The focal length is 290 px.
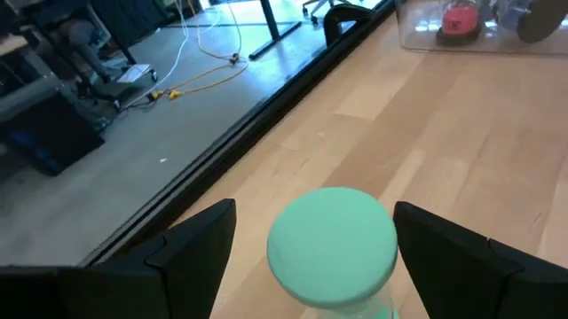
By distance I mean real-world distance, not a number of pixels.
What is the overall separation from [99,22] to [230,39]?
52.63 inches

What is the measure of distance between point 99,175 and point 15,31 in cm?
134.9

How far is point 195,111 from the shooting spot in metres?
2.295

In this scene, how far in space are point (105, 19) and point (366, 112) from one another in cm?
365.4

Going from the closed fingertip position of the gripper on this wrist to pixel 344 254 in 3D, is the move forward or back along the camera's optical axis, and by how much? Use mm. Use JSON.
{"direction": "back", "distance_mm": 19}

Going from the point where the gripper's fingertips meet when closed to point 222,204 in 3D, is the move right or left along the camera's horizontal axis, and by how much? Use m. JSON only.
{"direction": "left", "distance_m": 0.032}

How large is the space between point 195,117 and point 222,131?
38.7cm

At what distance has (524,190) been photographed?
0.190 m

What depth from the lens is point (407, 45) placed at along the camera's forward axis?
1.162ft

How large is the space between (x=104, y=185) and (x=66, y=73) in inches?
61.60

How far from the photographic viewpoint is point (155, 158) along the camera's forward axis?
1975 mm

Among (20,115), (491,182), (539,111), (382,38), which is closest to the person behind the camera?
(491,182)

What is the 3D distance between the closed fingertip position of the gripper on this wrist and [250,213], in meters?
0.141

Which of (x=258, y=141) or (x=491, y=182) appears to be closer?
(x=491, y=182)

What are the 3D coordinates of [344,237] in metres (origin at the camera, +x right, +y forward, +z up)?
(0.019, 0.095, -0.025)

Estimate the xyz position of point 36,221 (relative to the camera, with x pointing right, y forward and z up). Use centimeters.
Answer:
(-161.1, 183.2, -37.9)

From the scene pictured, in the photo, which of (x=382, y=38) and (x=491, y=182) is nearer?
(x=491, y=182)

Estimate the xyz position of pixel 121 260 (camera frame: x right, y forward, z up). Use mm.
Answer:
(-36, 62, -21)

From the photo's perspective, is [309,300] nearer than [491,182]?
Yes

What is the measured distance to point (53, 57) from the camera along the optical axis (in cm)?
261.2

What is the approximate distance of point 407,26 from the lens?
339mm

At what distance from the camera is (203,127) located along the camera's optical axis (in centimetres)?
208.8

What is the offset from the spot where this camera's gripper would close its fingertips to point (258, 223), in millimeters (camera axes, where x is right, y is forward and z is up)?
(-33, 123, -31)

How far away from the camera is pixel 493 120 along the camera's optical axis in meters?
0.240

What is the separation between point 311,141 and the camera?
28.8 centimetres

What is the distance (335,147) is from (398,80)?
0.122 metres

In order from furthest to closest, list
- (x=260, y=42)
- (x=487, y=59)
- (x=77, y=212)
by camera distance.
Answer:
(x=260, y=42), (x=77, y=212), (x=487, y=59)
